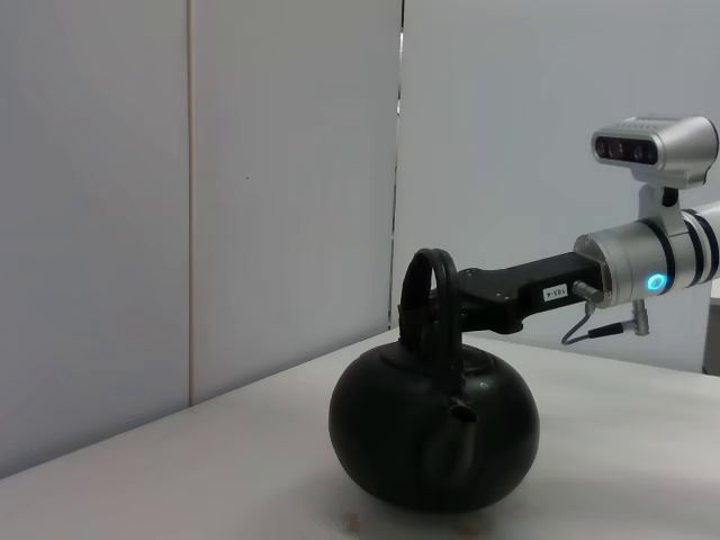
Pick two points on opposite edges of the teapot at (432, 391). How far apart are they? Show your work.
Actual span: about 11.5 cm
Endpoints: (335, 450), (492, 355)
Span in the image = sqrt((492 - 335)^2 + (450 - 355)^2) = 184 px
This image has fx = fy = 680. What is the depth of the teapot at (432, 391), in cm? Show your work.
Depth = focal length * actual span / span in the image = 680 * 11.5 / 184 = 42.5 cm
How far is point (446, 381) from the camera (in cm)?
39.6
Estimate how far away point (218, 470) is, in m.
0.50
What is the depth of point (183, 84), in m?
0.58
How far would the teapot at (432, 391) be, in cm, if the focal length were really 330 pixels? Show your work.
Depth = focal length * actual span / span in the image = 330 * 11.5 / 184 = 20.6 cm
